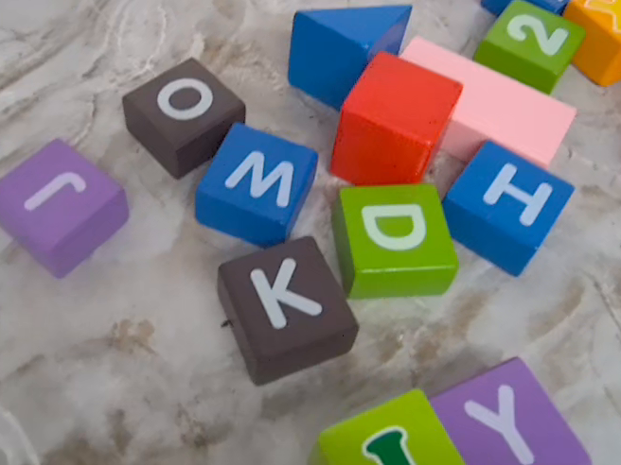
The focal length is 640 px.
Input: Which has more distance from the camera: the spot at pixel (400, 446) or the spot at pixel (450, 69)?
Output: The spot at pixel (450, 69) is deeper.
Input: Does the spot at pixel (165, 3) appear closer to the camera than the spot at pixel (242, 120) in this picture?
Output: no
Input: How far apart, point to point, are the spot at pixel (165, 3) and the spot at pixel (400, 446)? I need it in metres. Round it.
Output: I get 0.19 m.
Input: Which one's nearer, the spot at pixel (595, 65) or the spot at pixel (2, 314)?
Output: The spot at pixel (2, 314) sits closer.
